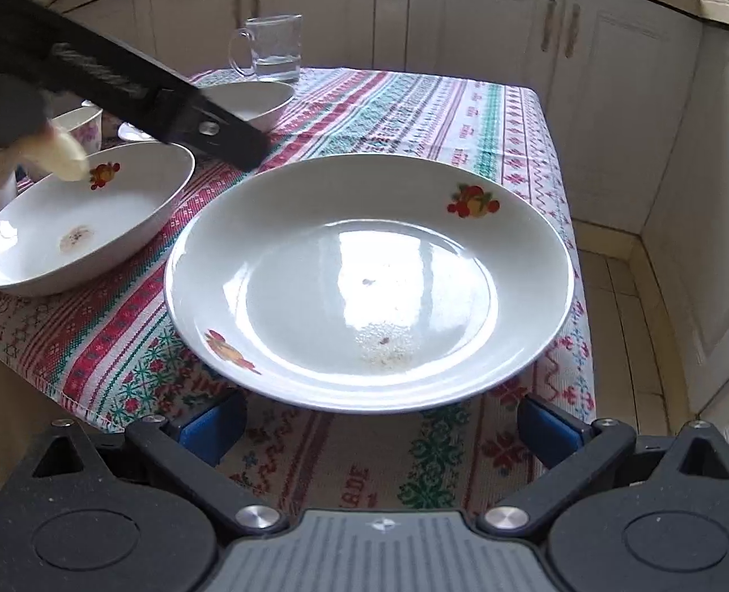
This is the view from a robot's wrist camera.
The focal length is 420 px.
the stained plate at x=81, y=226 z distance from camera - 25.9 centimetres.
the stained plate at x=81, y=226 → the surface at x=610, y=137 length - 115.4 centimetres.
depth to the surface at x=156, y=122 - 11.4 centimetres.
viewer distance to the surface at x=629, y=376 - 83.8 centimetres.
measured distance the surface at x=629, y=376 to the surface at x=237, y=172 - 93.6 centimetres.
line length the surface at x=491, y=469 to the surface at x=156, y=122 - 16.2 centimetres.
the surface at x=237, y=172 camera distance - 31.7 centimetres.
